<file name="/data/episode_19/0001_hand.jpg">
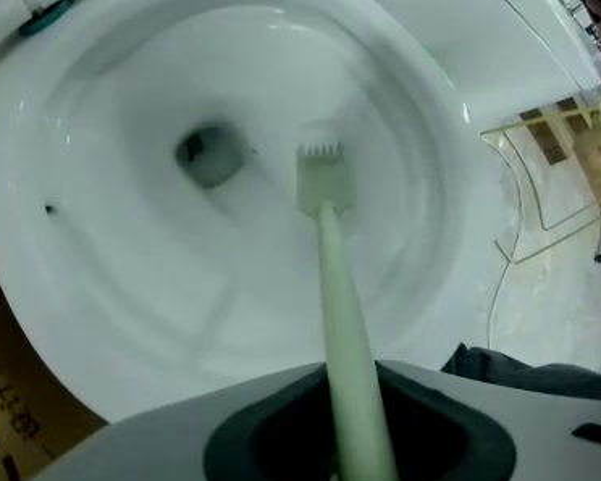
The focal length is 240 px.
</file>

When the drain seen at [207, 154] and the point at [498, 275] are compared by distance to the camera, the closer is the drain seen at [207, 154].
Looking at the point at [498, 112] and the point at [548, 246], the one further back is the point at [548, 246].
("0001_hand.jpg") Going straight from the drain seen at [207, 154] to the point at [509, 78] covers 26.6 inches.
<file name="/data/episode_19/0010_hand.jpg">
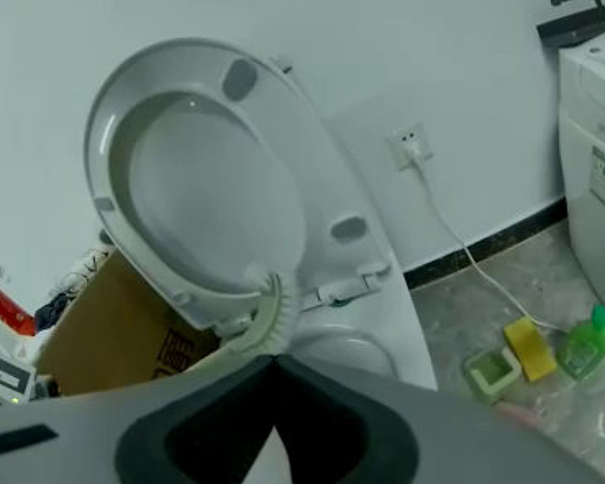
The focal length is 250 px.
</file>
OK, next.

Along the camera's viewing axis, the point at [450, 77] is 14.8 inches out.
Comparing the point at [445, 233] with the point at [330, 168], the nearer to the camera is the point at [330, 168].
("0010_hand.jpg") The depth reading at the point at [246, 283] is 14.4 inches.
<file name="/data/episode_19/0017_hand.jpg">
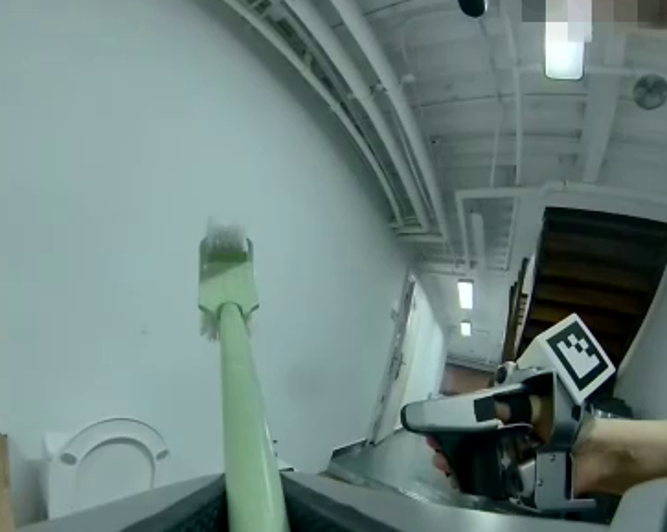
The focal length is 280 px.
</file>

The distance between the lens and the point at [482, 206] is 100.6 inches.
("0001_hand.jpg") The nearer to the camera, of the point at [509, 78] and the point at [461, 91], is the point at [509, 78].
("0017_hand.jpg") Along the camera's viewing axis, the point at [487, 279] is 149.3 inches out.
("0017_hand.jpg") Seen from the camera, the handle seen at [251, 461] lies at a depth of 2.9 inches.
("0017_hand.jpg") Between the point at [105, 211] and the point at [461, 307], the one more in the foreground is the point at [105, 211].
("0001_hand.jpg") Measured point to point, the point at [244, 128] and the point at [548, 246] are 43.9 inches apart.
